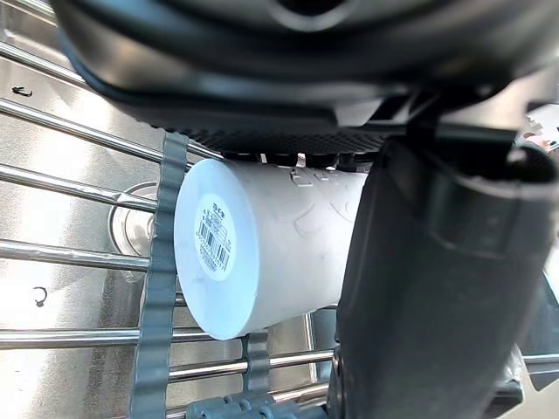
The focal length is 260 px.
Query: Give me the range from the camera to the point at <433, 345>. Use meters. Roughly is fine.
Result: 0.05 meters from the camera.
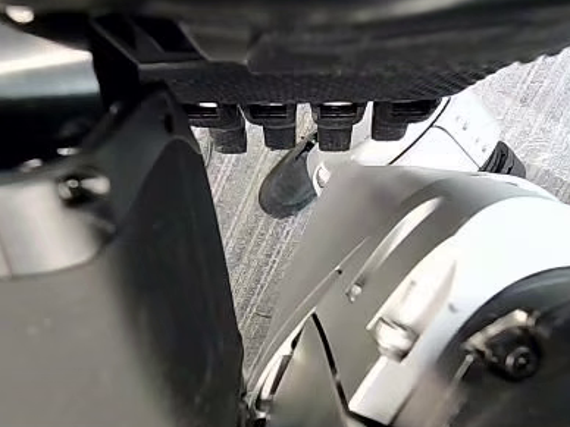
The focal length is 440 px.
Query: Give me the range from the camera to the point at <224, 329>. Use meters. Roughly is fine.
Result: 0.07 meters from the camera.
